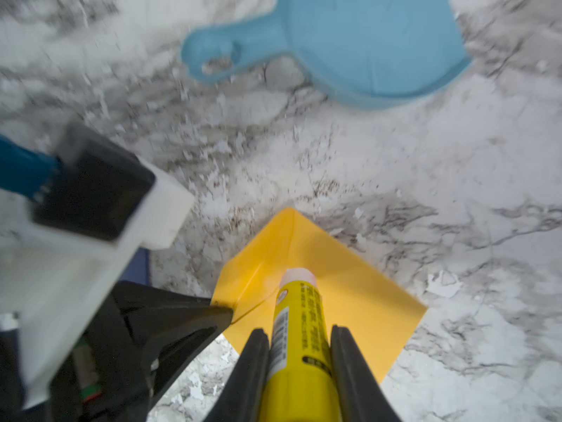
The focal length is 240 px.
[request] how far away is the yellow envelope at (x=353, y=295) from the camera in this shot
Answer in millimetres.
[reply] 147 millimetres
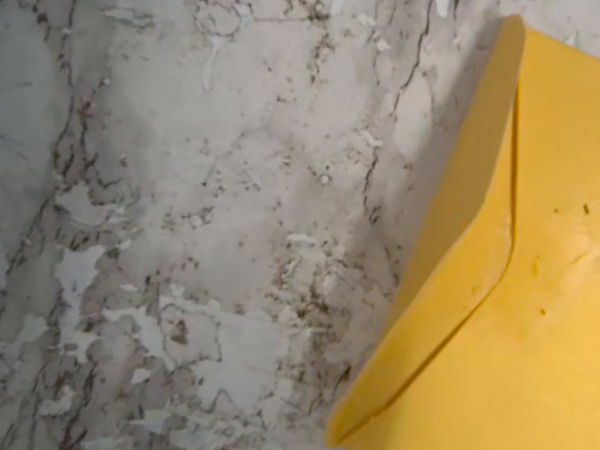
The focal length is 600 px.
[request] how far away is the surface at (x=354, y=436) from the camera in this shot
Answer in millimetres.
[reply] 147 millimetres
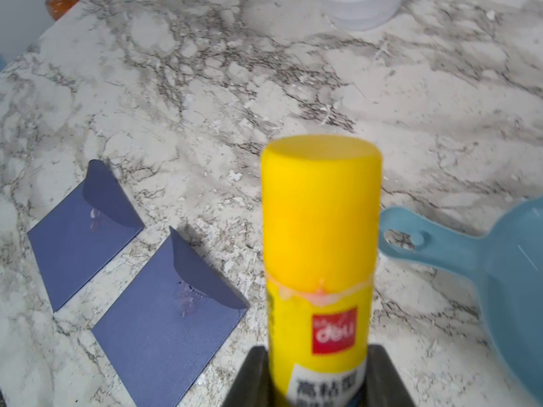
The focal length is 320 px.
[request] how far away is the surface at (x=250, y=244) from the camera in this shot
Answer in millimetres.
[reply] 300 millimetres
